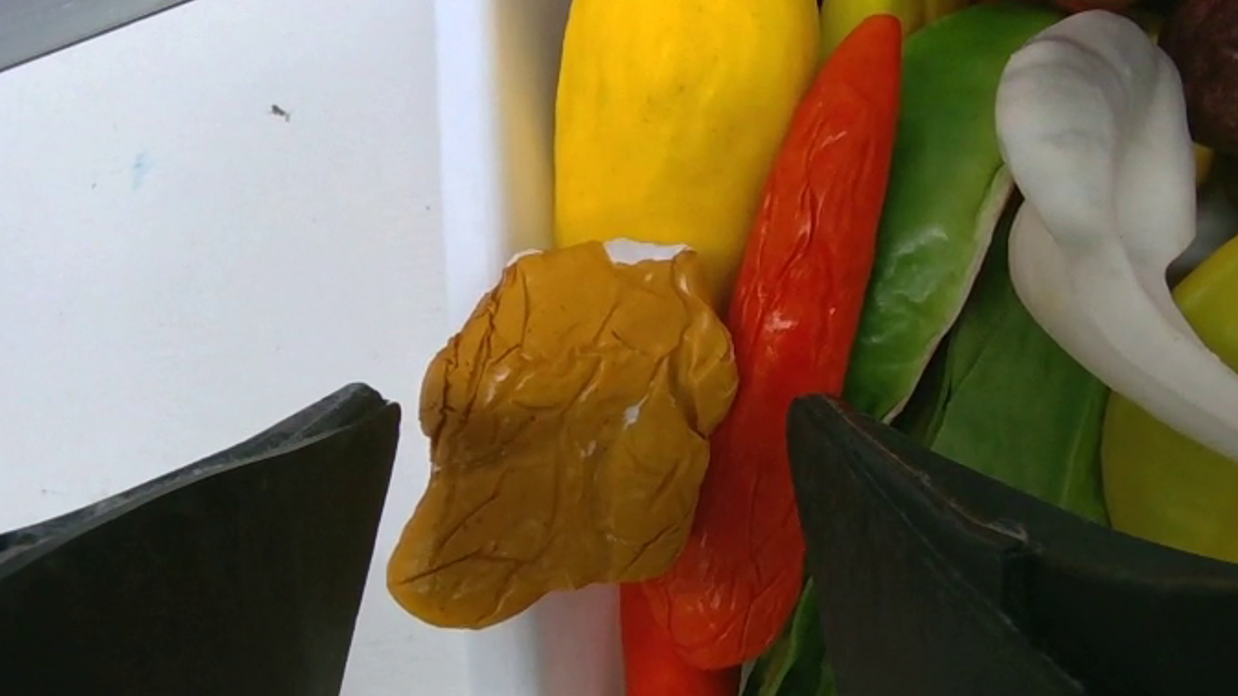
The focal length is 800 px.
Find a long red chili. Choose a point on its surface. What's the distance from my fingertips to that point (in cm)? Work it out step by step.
Where the fingertips would meet: pixel (587, 409), depth ≈ 14.9 cm
Long red chili: pixel (723, 599), depth ≈ 17.0 cm
Forward = object depth − fingertip depth = 17.0 − 14.9 = 2.1 cm
Right of the fingertips ≈ 2.9 cm
Down from the fingertips ≈ 4.3 cm
Straight-line distance = √(forward² + right² + down²) = √(2.1² + 2.9² + 4.3²) = 5.6 cm
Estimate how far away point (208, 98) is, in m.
0.382
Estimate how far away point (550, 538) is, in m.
0.154
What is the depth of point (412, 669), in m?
0.331
